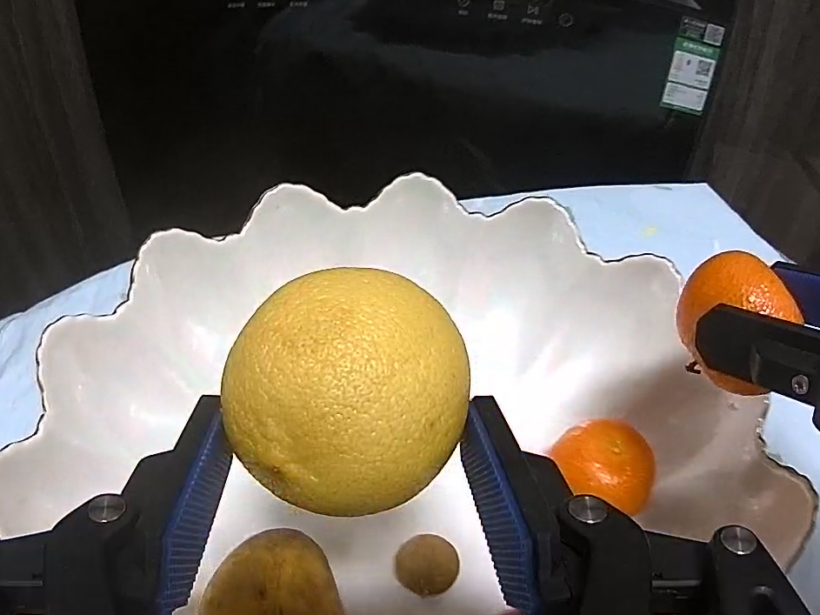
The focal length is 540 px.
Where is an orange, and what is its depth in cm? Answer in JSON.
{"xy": [605, 458], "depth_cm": 16.9}
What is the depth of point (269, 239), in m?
0.234
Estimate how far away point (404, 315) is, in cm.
10.2
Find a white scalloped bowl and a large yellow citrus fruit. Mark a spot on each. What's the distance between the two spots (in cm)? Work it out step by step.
White scalloped bowl: at (567, 332), depth ≈ 23.0 cm
Large yellow citrus fruit: at (344, 379), depth ≈ 9.2 cm
Offset in the image plane ≈ 10.2 cm
Depth offset = 23.0 - 9.2 = 13.8 cm
Total distance = √(offset in the image plane² + depth offset²) = √(10.2² + 13.8²) = 17.2 cm
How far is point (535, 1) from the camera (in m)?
0.355
